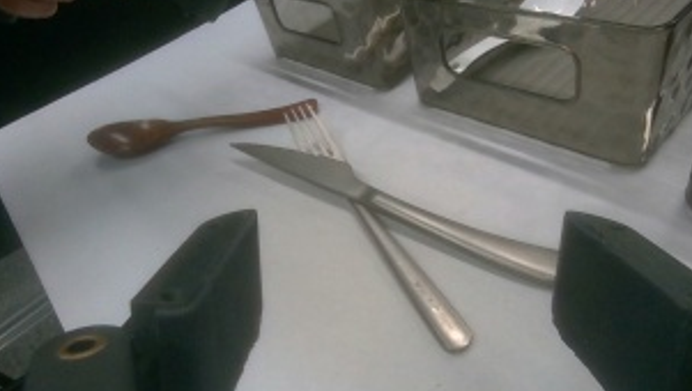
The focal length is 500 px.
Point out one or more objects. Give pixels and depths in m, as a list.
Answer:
- crossed knife [382,203]: 0.265 m

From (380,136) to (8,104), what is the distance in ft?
3.541

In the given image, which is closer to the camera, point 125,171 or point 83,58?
point 125,171

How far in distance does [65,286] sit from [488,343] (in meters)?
0.242

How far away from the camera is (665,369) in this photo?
0.224 feet

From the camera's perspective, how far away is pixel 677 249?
0.207 meters

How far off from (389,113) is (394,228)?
0.361ft

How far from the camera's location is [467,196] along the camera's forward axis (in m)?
0.264

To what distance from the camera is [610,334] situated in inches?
3.18

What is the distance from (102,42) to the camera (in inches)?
43.71

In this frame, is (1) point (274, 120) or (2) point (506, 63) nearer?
(2) point (506, 63)

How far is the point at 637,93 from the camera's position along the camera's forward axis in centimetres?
21.8

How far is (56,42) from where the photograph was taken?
107.0 cm

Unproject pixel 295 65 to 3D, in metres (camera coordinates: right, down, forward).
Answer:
(-0.043, -0.111, 0.434)

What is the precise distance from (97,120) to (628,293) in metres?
0.465

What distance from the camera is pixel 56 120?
1.551ft

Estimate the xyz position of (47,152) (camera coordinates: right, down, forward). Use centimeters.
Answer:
(-25.2, -3.6, 43.0)

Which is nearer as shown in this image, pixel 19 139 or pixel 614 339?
pixel 614 339
